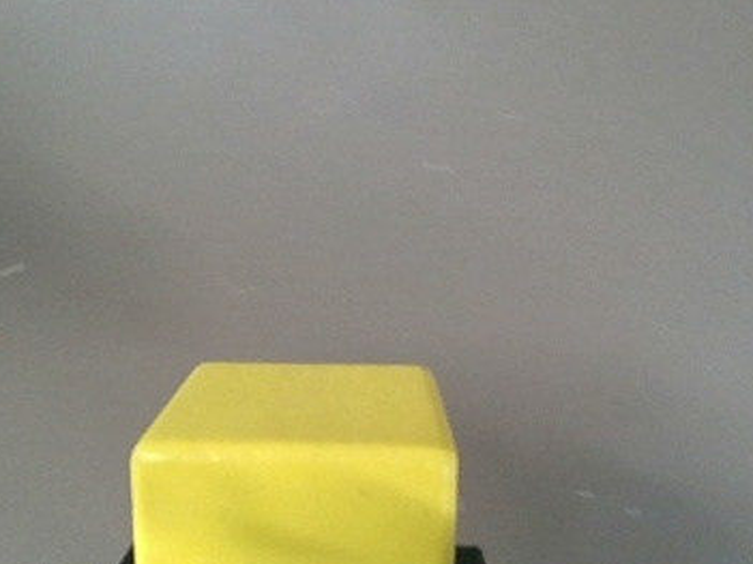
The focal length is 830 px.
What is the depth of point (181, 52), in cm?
34.0
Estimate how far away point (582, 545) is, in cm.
35.4
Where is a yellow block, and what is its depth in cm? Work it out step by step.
Pixel: (290, 485)
Edge pixels: (137, 546), (454, 551)
Size in pixels = sqrt((454 - 137)^2 + (551 - 546)^2) = 317 px
Real size ≈ 4.8 cm
Depth = focal length * real size / size in pixels = 830 * 4.8 / 317 = 12.6 cm
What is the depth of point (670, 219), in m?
0.330
